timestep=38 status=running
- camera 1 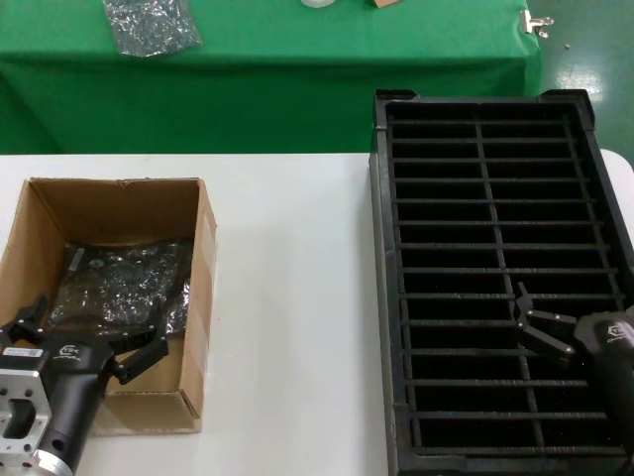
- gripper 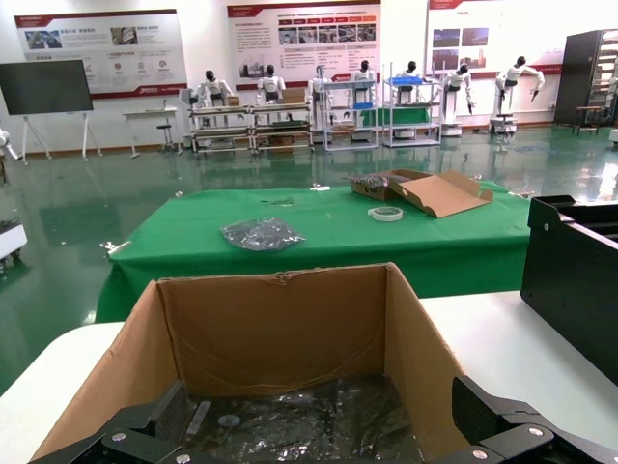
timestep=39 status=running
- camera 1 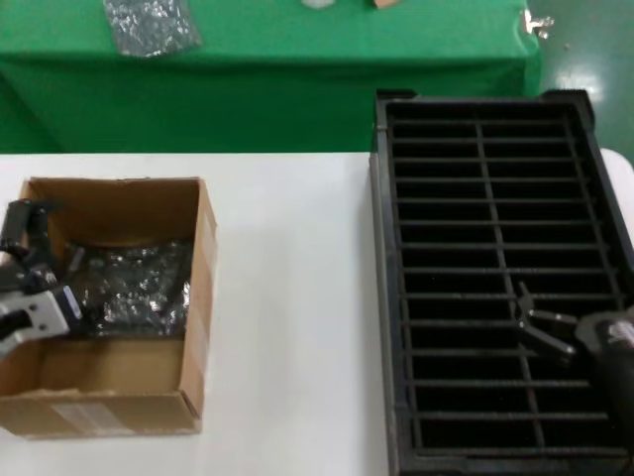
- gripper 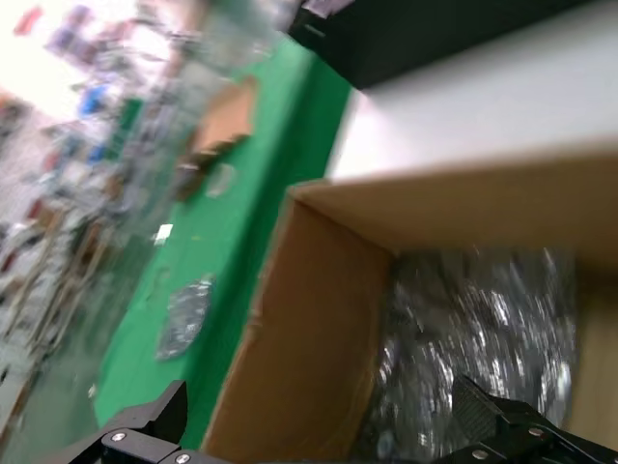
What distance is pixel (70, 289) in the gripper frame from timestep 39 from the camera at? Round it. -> 228 in.
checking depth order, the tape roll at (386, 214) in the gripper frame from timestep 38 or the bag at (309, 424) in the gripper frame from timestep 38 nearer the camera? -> The bag.
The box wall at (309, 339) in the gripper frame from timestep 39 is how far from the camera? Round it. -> 13 in.
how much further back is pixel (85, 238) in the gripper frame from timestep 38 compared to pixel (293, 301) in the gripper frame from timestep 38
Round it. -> 114 in.
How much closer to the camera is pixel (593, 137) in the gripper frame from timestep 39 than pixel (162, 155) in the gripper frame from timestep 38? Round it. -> 247 in.
